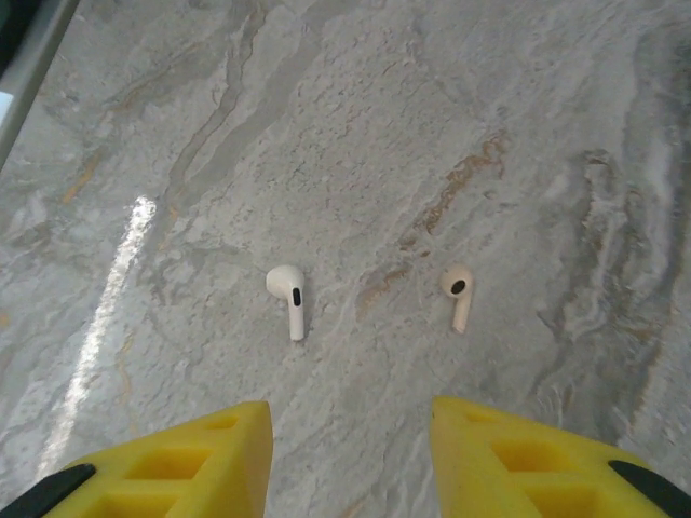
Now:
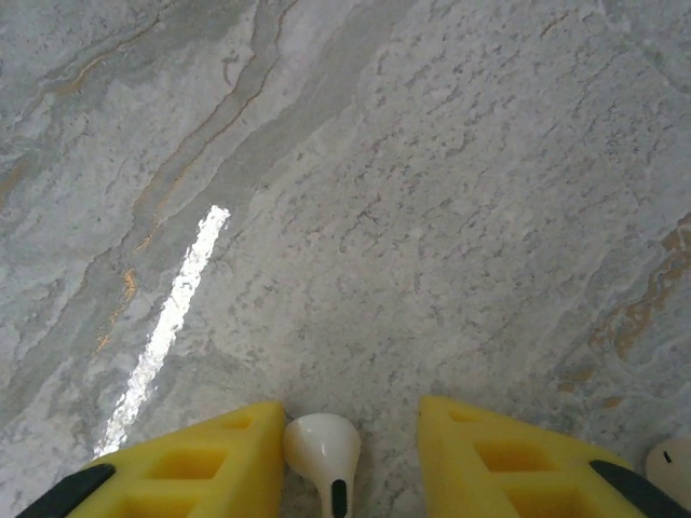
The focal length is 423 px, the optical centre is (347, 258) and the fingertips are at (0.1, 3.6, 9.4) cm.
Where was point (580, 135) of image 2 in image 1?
[405, 125]
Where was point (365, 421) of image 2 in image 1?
[306, 272]
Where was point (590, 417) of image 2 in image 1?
[415, 262]
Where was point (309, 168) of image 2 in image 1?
[265, 148]
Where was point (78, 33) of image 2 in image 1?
[122, 76]
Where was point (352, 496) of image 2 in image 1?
[302, 296]
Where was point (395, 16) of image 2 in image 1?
[305, 65]
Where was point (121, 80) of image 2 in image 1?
[152, 102]
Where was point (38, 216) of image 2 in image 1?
[113, 180]
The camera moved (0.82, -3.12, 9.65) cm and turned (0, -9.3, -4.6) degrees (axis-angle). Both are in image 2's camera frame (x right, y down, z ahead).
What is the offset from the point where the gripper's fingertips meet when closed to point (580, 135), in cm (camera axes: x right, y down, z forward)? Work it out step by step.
Same point in image 1: (405, 125)
Lens distortion: small
With the camera's turn undone = (405, 125) rotated by (0, 9.3, 4.6) degrees = (488, 128)
Disparity in x = 488 - 580 = -92 px
Pixels from centre = 488 - 347 = 141 px
Depth = (focal length × move right - pixels from centre × move ahead) / disparity = (423 × 0.82 - 141 × 9.65) / (-92) = (346.86 - 1360.65) / (-92) = -1013.79 / (-92) = 11.0 cm
Right of the camera = (x - centre x) × depth / focal length = (580 - 347) × 11.0 / 423 = 6.1 cm
Down from the camera = (y - centre y) × depth / focal length = (135 - 258) × 11.0 / 423 = -3.2 cm
From the fingertips = (right, down, depth) - fingertips = (6.1, -3.2, 11.0) - (0.1, 3.6, 9.4) = (6.0, -6.8, 1.6) cm
If I closed now, would that point be between the fingertips? no
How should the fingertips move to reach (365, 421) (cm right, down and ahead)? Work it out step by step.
Same point in image 1: (306, 272)
Lens distortion: small
With the camera's turn undone = (306, 272) rotated by (0, 9.3, 4.6) degrees = (374, 271)
Disparity in y = 271 - 421 = -150 px
Pixels from centre = 271 - 258 = 13 px
Depth = (focal length × move down - pixels from centre × move ahead) / disparity = (423 × (-3.12) - 13 × 9.65) / (-150) = (-1319.76 - 125.45) / (-150) = -1445.21 / (-150) = 9.6 cm
Right of the camera = (x - centre x) × depth / focal length = (365 - 347) × 9.6 / 423 = 0.4 cm
Down from the camera = (y - centre y) × depth / focal length = (421 - 258) × 9.6 / 423 = 3.7 cm
From the fingertips = (right, down, depth) - fingertips = (0.4, 3.7, 9.6) - (0.1, 3.6, 9.4) = (0.3, 0.1, 0.2) cm
If I closed now, would that point be between the fingertips? yes
